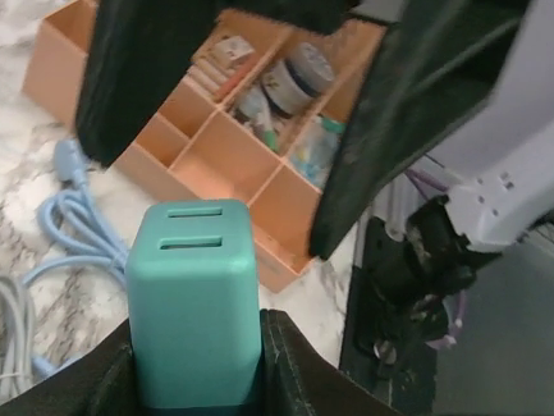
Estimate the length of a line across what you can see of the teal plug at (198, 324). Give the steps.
True size: about 2.5 cm
Opposite edges: (130, 328), (258, 321)
Size in pixels = sqrt((258 - 130)^2 + (328 - 321)^2) = 128 px
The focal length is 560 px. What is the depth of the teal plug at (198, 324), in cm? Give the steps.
Distance from the camera = focal length * true size / size in pixels = 560 * 2.5 / 128 = 10.9 cm
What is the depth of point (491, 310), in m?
0.747
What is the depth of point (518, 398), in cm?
68.3
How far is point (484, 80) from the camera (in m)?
0.150
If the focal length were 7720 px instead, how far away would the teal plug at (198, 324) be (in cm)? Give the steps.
Distance from the camera = focal length * true size / size in pixels = 7720 * 2.5 / 128 = 150.8 cm
